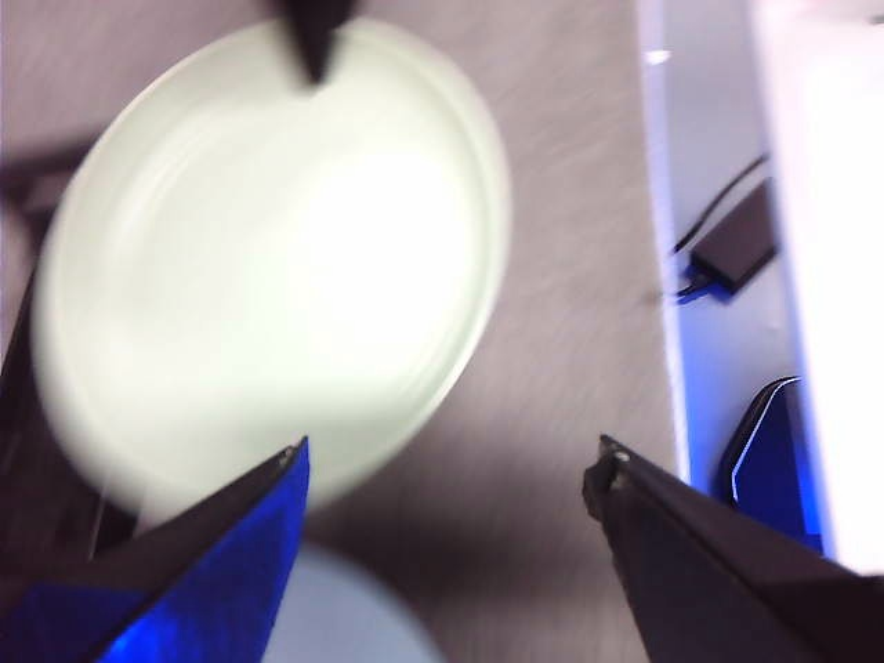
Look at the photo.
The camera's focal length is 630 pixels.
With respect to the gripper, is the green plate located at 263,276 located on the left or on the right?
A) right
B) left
B
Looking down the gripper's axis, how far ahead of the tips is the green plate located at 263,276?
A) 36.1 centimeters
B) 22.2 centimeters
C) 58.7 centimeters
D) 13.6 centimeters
D
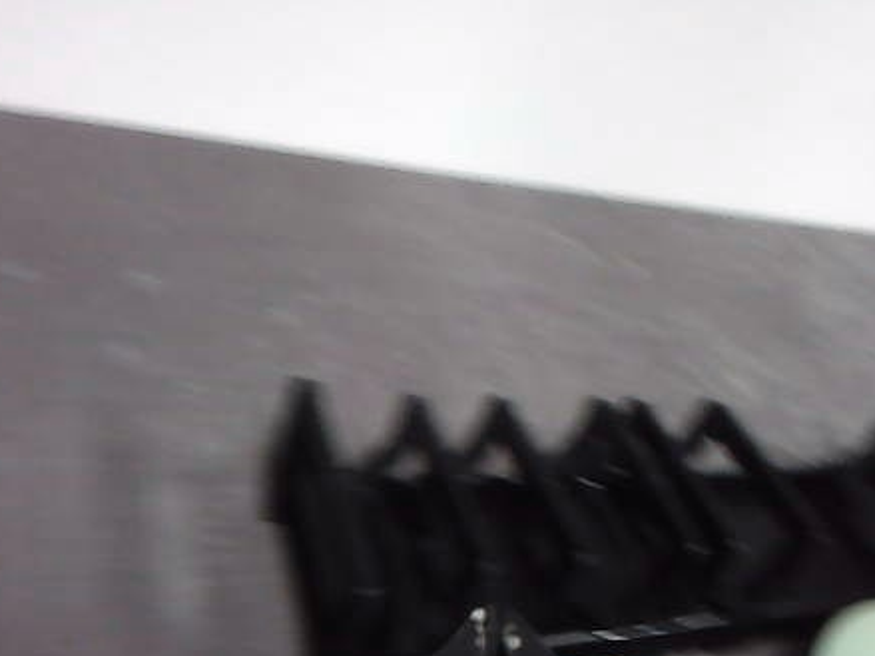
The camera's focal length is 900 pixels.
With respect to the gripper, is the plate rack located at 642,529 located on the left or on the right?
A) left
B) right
B
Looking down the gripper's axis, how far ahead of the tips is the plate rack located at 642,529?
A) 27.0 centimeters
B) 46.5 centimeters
A
